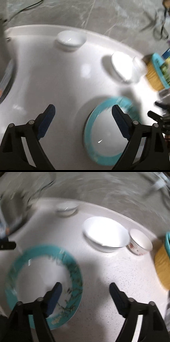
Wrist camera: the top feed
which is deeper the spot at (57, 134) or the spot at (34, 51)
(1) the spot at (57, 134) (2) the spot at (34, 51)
(2) the spot at (34, 51)
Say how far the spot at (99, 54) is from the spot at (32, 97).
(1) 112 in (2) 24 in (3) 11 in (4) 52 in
(3) 11 in
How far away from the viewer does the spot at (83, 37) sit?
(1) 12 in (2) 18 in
(1) 12 in
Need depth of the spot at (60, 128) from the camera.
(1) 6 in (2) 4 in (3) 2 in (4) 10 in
(1) 6 in
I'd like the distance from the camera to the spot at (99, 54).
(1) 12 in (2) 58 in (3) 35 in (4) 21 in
(1) 12 in
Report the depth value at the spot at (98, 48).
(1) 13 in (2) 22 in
(1) 13 in
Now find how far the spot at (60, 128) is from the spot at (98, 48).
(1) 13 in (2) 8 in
(1) 13 in
